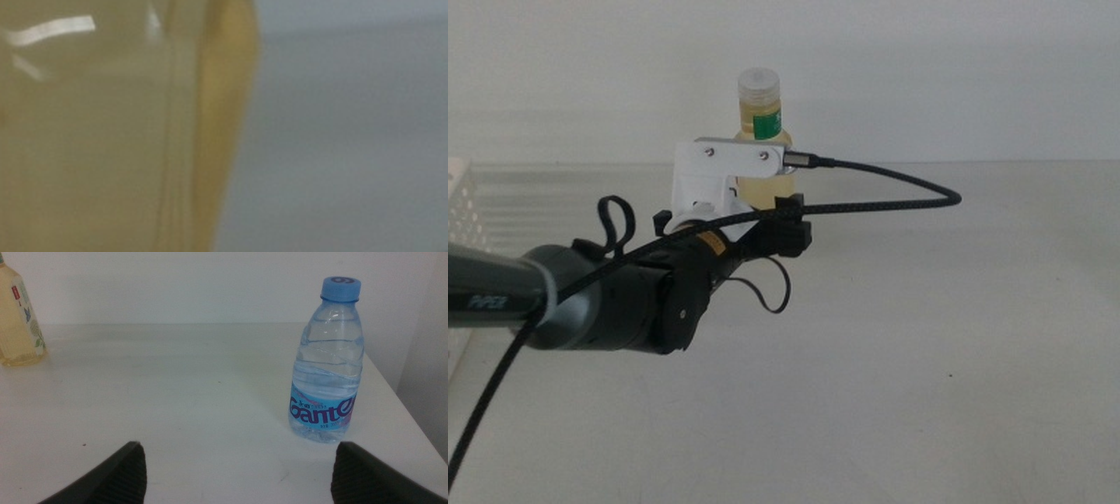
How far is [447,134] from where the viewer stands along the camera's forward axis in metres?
0.359

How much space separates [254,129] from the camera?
1.116 feet

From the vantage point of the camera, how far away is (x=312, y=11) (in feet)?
1.199

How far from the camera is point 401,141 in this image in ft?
1.148

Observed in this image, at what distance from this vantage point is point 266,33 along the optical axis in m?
0.363

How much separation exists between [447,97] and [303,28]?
7.9 cm

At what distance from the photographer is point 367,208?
31.0 cm

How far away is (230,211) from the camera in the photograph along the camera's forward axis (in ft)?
0.974

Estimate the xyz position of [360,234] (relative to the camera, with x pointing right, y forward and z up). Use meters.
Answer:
(0.052, 0.299, -0.042)

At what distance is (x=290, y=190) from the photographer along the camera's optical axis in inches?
12.25

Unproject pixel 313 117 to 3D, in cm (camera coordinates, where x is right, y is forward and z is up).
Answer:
(4.1, 35.3, 0.4)

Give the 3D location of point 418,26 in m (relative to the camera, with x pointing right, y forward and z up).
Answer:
(0.100, 0.406, 0.052)

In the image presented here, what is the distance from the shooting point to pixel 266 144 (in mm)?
332
